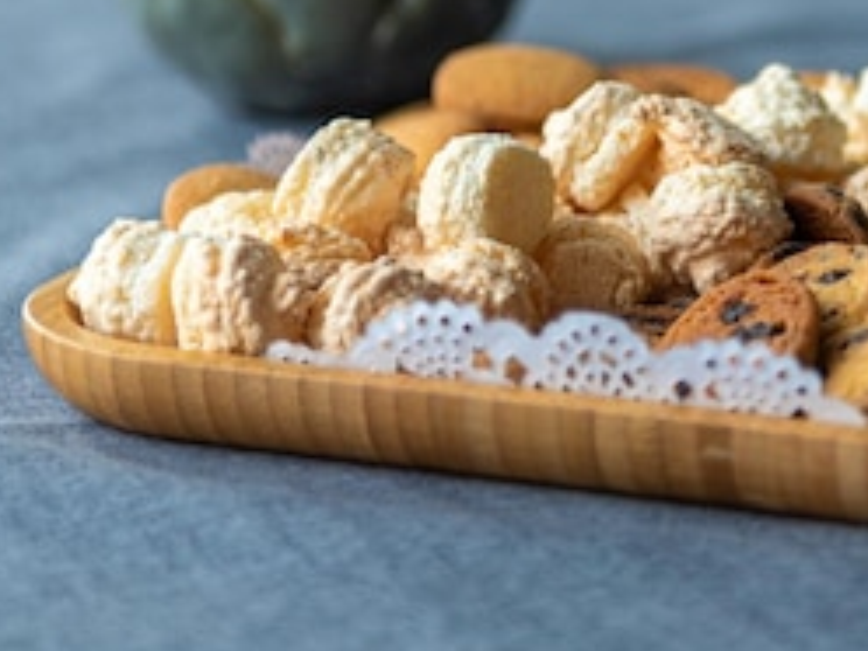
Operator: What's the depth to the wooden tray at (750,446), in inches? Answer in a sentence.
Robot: The estimated depth of the wooden tray at (750,446) from the camera is 40.0 in.
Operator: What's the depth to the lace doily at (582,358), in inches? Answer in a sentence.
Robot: The estimated depth of the lace doily at (582,358) from the camera is 40.8 in.
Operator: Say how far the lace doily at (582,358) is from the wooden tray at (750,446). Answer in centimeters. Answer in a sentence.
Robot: The vector from the lace doily at (582,358) to the wooden tray at (750,446) has a length of 4.9 cm.
